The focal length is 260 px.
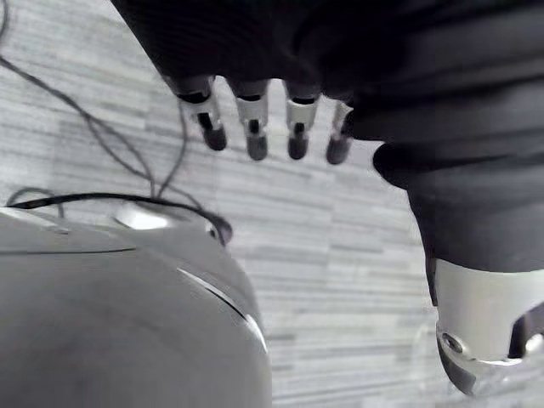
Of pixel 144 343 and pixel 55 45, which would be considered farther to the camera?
pixel 55 45

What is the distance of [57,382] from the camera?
2.52 inches

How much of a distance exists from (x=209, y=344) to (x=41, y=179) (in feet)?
1.64

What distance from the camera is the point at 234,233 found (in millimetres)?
596

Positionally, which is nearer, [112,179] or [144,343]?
[144,343]

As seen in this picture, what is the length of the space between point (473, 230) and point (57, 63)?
0.61 m

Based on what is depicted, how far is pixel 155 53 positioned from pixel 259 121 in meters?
0.08

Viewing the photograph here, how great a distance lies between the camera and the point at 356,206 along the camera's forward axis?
29.06 inches

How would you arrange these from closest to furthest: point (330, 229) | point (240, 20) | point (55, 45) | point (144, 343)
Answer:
point (240, 20), point (144, 343), point (55, 45), point (330, 229)

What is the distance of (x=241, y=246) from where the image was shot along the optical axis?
0.60m

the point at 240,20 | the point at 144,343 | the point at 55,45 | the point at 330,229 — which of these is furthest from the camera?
the point at 330,229

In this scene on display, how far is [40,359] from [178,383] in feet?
0.13

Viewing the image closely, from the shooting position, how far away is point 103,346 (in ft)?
0.26

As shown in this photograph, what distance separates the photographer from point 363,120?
6.4cm

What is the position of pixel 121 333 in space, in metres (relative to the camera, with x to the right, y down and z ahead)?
(-0.051, 0.040, 0.084)

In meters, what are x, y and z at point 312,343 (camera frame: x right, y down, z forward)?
(0.087, 0.340, 0.653)

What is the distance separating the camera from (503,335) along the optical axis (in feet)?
0.28

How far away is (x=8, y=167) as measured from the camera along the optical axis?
410 mm

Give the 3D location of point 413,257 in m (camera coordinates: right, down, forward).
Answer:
(0.428, 0.148, 0.810)

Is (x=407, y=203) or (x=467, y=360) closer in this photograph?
(x=467, y=360)

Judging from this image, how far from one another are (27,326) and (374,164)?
0.377ft

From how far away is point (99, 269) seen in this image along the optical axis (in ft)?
0.35

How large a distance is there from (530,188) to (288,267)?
2.004 ft
